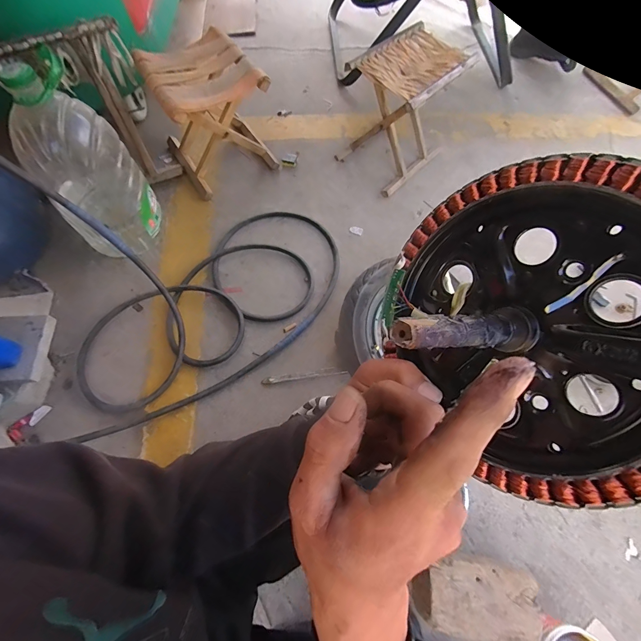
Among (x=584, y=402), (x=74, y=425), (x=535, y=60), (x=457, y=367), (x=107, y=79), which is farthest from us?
(x=535, y=60)

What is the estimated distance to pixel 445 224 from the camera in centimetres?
23.3

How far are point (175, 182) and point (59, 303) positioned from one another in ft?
1.594

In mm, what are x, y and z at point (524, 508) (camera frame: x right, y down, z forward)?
(441, 407, 718)

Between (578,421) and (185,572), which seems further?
(185,572)

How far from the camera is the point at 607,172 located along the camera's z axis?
165 mm

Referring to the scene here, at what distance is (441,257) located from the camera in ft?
0.799

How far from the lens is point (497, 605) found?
22.11 inches

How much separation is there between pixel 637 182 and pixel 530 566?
32.20 inches

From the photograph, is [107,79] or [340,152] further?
[340,152]

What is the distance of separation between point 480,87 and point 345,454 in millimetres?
1630

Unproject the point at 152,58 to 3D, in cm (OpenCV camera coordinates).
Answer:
(-44.7, -69.7, 88.4)

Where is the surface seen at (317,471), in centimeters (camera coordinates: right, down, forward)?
(-0.2, 7.2, 15.8)

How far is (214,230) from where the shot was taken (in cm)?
99.1

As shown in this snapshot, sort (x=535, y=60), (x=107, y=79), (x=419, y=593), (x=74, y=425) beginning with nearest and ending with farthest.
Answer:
(x=419, y=593)
(x=74, y=425)
(x=107, y=79)
(x=535, y=60)

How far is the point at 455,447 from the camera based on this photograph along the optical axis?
122 millimetres

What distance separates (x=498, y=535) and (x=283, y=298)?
0.730 meters

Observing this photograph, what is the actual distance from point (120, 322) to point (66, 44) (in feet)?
2.250

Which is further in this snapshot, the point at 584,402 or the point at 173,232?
the point at 173,232

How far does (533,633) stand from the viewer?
0.555 meters

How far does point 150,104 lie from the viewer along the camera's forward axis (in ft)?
3.888

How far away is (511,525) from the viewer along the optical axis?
71.0cm

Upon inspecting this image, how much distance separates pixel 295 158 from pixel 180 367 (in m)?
0.776
